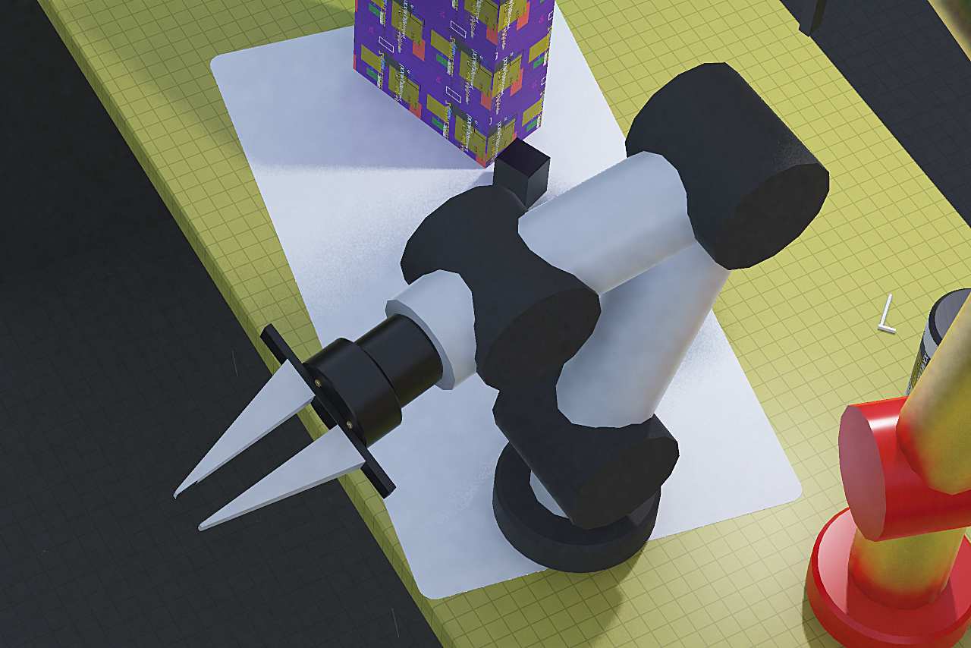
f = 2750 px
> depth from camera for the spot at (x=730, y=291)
Maybe 2.2 m.
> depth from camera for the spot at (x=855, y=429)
Maybe 1.9 m.
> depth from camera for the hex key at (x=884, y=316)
Maybe 2.2 m.
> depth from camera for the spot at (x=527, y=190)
Maybe 2.2 m.
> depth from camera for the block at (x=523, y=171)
Maybe 2.2 m.
